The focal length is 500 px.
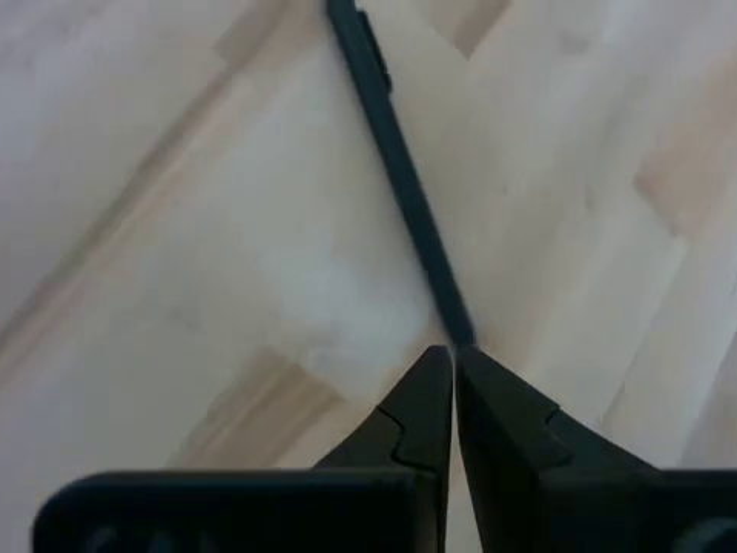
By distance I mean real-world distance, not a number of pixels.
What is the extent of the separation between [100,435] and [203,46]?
0.12 metres

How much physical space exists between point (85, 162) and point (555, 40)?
18.5 cm

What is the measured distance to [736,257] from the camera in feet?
0.77

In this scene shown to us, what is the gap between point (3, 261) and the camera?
0.468ft

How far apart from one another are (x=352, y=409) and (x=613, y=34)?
0.659 ft

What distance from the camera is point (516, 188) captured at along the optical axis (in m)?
0.20

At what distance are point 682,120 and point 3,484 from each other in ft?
0.97

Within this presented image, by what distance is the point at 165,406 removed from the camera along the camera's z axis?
0.15 m

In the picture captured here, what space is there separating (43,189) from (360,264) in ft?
0.31

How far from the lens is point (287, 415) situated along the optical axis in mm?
163

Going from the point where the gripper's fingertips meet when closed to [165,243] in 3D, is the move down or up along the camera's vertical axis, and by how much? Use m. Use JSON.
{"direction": "up", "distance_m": 0.031}

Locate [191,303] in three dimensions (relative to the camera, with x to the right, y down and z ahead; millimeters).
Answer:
(-54, 8, 157)

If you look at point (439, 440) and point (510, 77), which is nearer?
point (439, 440)

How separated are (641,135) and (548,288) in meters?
0.09

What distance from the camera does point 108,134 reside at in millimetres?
153

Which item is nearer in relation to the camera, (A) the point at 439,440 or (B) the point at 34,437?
(A) the point at 439,440

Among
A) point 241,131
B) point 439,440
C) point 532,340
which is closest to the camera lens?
point 439,440

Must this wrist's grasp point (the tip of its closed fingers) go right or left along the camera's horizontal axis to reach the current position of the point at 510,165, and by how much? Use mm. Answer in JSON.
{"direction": "right", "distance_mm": 38}

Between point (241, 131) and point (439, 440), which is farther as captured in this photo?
point (241, 131)

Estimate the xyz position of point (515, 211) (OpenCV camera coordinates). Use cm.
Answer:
(5.9, -2.6, 19.6)

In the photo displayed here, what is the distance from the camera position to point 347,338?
171 millimetres

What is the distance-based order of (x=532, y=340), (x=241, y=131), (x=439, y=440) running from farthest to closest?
(x=532, y=340) → (x=241, y=131) → (x=439, y=440)

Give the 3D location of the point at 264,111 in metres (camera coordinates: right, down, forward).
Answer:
(-0.034, -0.054, 0.168)

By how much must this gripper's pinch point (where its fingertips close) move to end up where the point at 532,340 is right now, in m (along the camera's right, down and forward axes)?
(0.047, 0.004, 0.086)

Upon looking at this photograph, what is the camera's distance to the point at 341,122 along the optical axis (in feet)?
0.58

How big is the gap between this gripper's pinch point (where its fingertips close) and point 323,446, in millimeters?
76

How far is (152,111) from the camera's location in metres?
0.16
